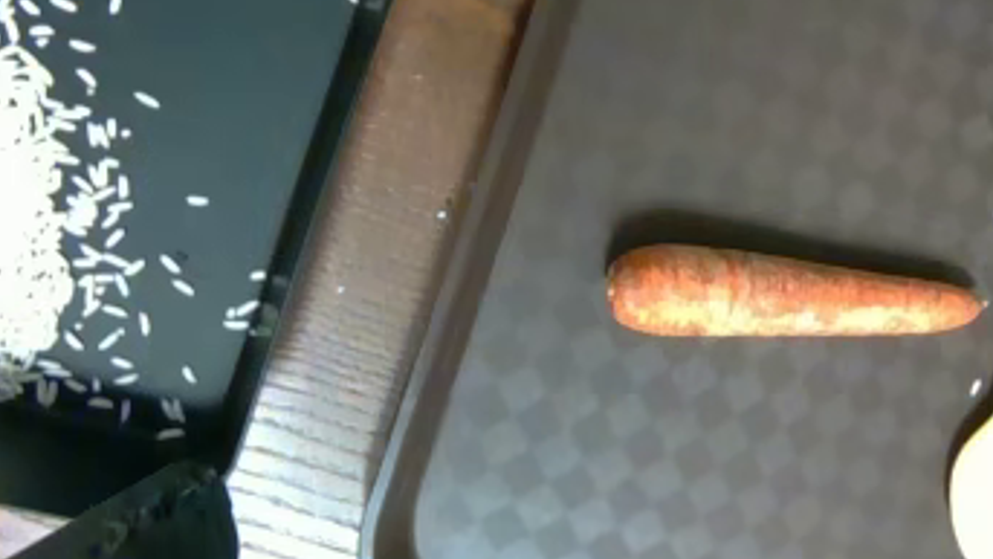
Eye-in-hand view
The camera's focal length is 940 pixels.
- How wide is the carrot seen at (690,291) from the gripper's point of view?
- Looks like 2.3 cm.
- What distance separates the carrot seen at (690,291) from the camera?
- 28.3 cm from the camera.
